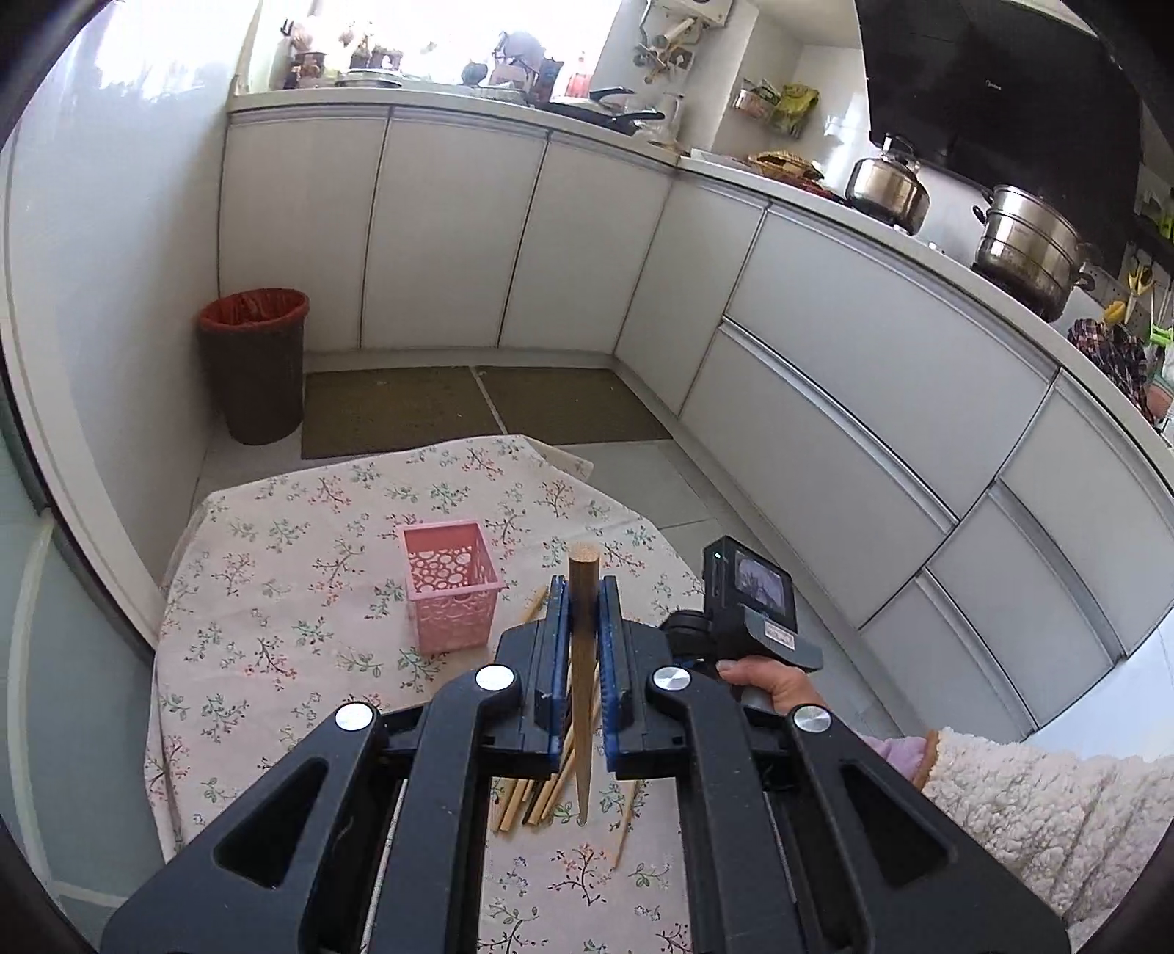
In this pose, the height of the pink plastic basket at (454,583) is 10 cm.
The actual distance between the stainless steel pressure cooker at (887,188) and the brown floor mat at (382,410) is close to 140 cm.
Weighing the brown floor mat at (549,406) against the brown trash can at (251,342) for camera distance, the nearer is the brown trash can.
